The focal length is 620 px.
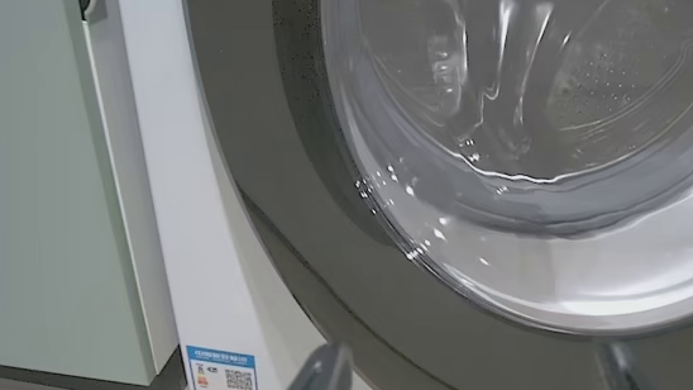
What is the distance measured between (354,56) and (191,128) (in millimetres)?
141

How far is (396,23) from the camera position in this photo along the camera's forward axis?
1.460 feet

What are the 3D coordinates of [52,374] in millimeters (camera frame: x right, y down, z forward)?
(-321, 200, 729)

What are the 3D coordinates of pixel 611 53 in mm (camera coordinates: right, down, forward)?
(182, -99, 416)

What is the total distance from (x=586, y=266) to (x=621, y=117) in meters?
0.131

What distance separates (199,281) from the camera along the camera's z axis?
57.5cm

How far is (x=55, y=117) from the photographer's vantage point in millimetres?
526

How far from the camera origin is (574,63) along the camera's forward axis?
16.77 inches

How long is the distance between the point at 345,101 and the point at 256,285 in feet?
0.640

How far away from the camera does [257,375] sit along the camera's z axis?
62.1 cm

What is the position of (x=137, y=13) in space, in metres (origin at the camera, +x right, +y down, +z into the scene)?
(-0.144, -0.125, 0.484)

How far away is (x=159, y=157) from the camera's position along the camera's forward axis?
0.529 metres

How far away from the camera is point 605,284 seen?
1.615 ft

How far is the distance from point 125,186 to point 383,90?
0.773 feet

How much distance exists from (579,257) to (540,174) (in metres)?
0.082

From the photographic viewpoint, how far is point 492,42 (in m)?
0.437

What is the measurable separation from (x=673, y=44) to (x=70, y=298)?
0.563 m

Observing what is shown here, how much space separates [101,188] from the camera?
0.552m
